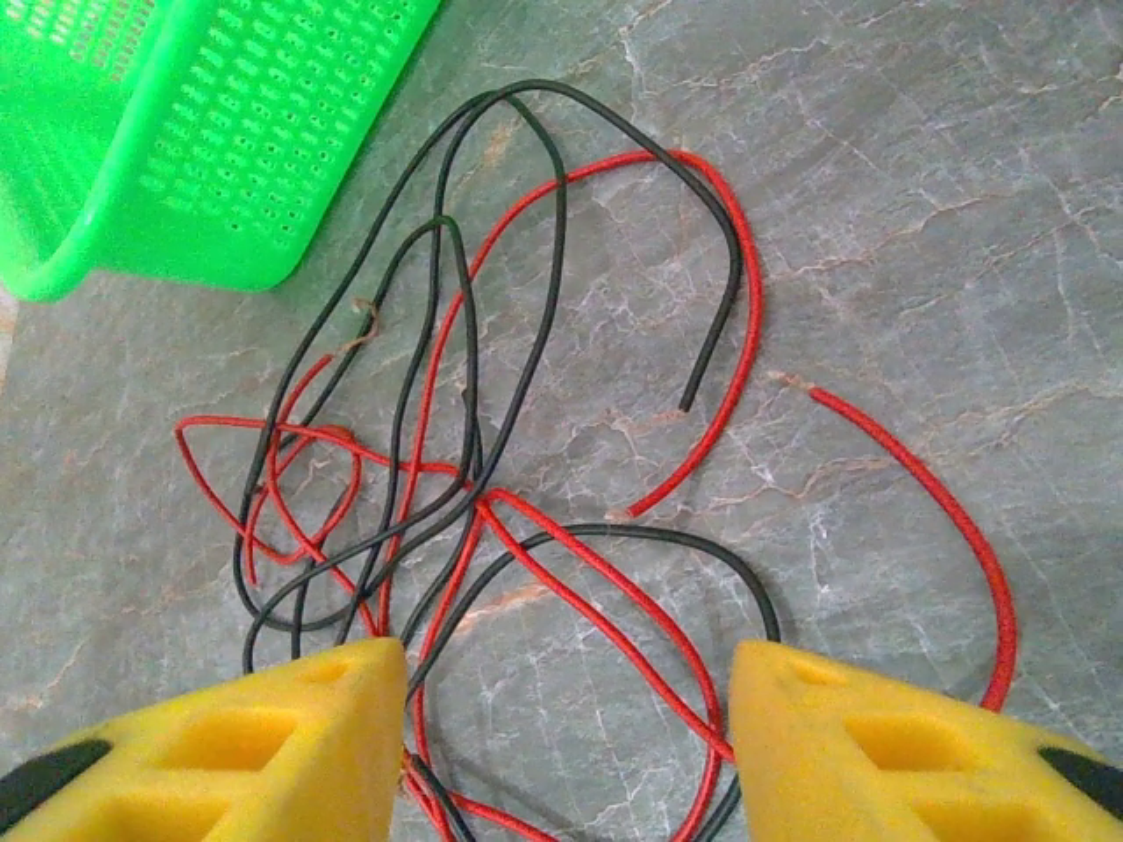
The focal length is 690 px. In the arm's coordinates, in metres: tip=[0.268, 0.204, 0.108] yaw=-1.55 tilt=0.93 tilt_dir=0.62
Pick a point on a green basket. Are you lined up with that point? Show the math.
Green basket: pixel (181, 135)
Where the gripper would land if lowered vertically: (801, 642)
Error right in the picture ≈ -0.178 m
Error up in the picture ≈ 0.171 m
Picture right, in the arm's axes = (cos(yaw), sin(yaw)) = (cos(-1.55), sin(-1.55)) = (0.021, -1.000)
Picture up, in the arm's axes = (-sin(yaw), cos(yaw)) = (1.000, 0.021)
Move = error right · picture right + error up · picture up = -0.178 · (0.021, -1.000) + 0.171 · (1.000, 0.021) = (0.167, 0.182) m
New position = tip + move = (0.268, 0.204) + (0.167, 0.182) = (0.435, 0.386) m
Length of the move = √(0.167² + 0.182²) = 0.247 m
Lined up (within 0.02 m)? 0.247 ≥ 0.02, so no
